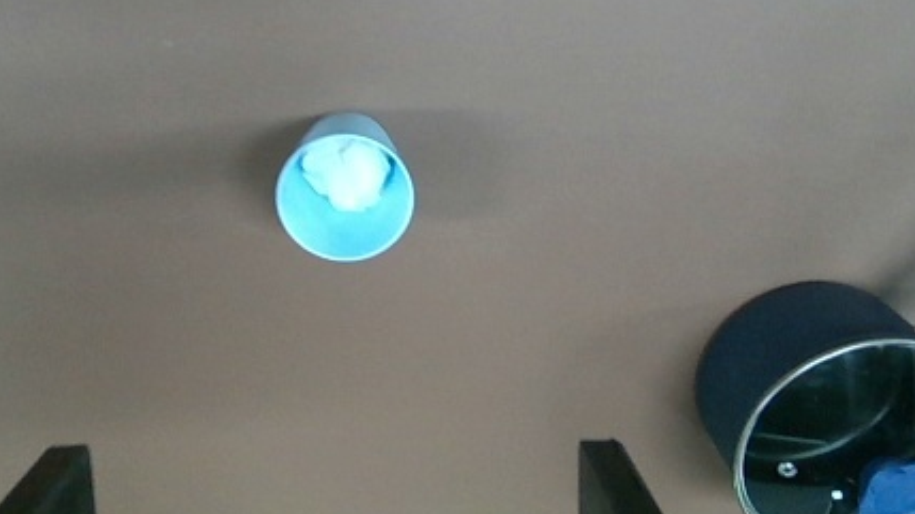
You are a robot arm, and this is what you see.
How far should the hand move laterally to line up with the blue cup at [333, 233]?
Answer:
Close to 0.023 m to the left.
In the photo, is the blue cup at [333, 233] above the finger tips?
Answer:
Yes.
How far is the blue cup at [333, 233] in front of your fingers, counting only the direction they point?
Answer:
0.344 m more.
